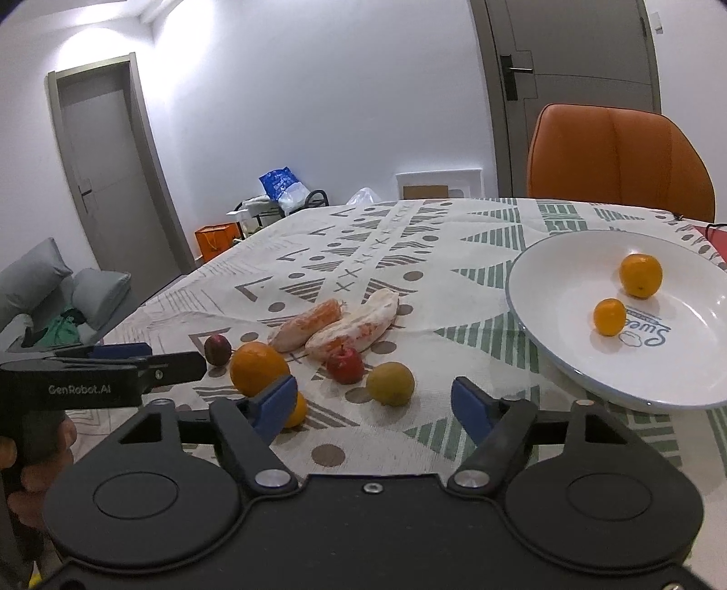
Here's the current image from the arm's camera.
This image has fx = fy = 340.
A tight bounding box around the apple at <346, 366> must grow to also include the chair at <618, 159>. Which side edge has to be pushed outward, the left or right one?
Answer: Right.
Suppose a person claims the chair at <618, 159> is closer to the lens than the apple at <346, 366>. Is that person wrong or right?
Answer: Wrong.
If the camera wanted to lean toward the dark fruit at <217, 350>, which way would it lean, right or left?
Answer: Left.
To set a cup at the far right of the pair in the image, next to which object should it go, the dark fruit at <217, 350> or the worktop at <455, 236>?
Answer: The worktop.
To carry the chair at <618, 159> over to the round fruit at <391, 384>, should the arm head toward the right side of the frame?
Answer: No.
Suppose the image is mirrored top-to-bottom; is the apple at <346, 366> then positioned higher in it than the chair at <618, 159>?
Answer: Yes.
